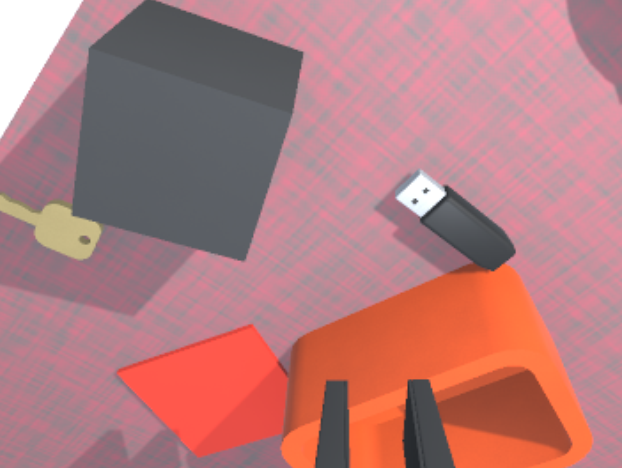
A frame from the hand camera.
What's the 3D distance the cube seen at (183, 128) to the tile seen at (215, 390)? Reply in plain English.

My estimate is 15.1 centimeters.

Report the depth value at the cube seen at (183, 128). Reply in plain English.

The depth is 13.9 centimeters.

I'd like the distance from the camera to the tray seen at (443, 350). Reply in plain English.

Maybe 19.0 centimeters.

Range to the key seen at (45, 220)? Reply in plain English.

20.8 centimeters.

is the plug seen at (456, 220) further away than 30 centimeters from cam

No.

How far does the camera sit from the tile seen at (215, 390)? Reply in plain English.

The tile seen at (215, 390) sits about 25.7 centimeters away.

